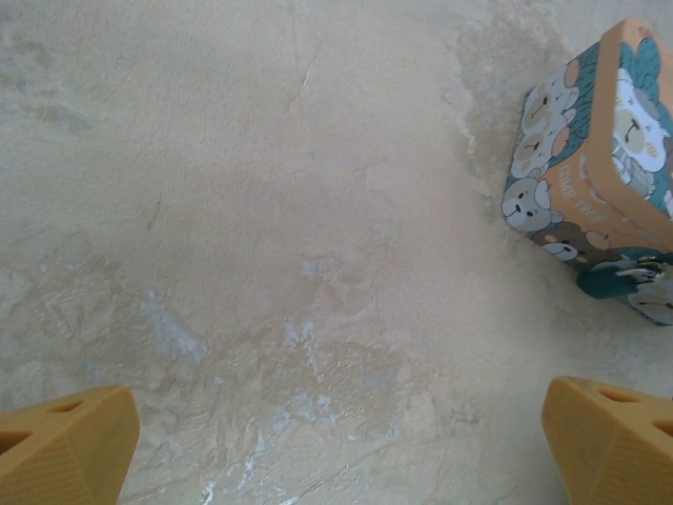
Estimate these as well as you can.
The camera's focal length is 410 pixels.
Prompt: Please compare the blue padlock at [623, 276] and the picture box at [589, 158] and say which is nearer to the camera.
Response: the picture box

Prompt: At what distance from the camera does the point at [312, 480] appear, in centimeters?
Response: 17.2 cm

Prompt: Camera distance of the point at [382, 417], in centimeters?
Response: 19.2 cm

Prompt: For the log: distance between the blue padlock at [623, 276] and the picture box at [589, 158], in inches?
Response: 3.5 in

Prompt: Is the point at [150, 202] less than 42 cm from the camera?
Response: yes

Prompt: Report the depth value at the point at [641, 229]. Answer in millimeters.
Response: 219 mm

